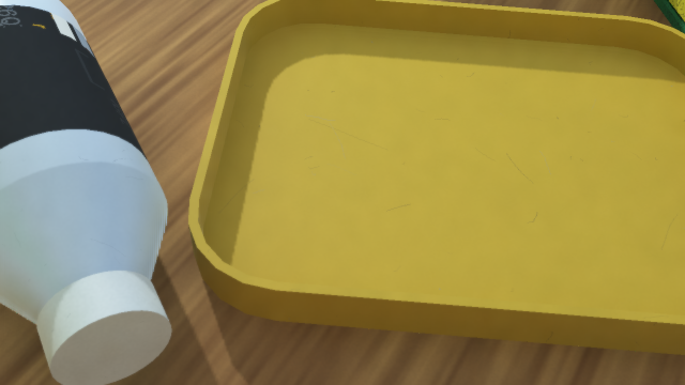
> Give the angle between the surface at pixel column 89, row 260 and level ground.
32°
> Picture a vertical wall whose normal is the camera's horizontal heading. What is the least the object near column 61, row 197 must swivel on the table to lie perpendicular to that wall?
32°
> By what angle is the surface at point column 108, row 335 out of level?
90°
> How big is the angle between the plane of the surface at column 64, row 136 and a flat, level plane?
14°
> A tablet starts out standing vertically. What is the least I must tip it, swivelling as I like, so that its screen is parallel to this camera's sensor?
49°
